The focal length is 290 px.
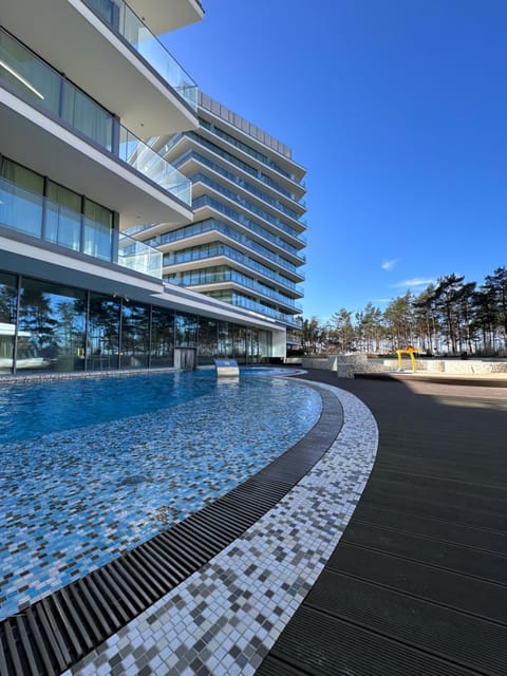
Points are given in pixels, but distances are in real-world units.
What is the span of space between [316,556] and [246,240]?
97.6 feet

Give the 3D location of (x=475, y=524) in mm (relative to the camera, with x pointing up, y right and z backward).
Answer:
(-1391, 1659, -2146)

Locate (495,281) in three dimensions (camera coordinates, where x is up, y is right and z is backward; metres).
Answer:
(6.43, 27.56, -32.72)

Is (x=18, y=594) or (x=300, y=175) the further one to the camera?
(x=300, y=175)

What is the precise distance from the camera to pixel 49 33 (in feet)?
27.1

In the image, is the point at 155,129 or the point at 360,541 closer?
the point at 360,541

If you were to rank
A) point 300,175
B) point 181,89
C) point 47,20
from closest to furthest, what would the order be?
1. point 47,20
2. point 181,89
3. point 300,175

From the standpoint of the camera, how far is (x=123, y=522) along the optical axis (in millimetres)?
2338

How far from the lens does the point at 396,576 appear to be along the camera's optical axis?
5.35ft

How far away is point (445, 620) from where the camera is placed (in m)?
1.35

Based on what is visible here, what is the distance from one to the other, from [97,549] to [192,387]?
965 centimetres

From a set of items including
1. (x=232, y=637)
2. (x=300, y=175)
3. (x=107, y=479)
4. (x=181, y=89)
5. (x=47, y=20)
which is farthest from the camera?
(x=300, y=175)

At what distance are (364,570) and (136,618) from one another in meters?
1.25

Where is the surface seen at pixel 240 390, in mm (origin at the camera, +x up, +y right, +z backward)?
(-1959, -495, -10781)

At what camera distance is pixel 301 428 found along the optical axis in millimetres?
5172

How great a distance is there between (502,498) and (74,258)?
441 inches

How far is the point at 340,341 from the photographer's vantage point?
61.5m

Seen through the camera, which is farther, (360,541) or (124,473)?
(124,473)

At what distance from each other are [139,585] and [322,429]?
12.5 feet

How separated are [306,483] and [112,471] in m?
2.23

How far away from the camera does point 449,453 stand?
371cm

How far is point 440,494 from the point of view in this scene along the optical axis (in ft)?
8.63

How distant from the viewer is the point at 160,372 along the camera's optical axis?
17.1 meters
